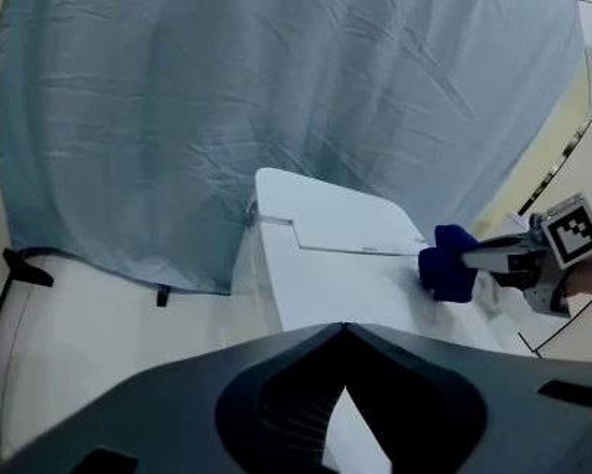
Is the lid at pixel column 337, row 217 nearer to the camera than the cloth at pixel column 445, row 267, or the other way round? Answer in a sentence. The closer one is the cloth.
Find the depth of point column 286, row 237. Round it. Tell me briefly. About 0.30 m.
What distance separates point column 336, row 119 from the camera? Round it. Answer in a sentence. The depth is 0.46 m.
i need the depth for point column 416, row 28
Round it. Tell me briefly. About 0.31 m.
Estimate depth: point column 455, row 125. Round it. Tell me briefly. Roughly 0.52 m.
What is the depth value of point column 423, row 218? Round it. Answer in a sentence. Its depth is about 0.82 m.
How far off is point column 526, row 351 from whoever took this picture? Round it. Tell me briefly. Approximately 0.98 m.
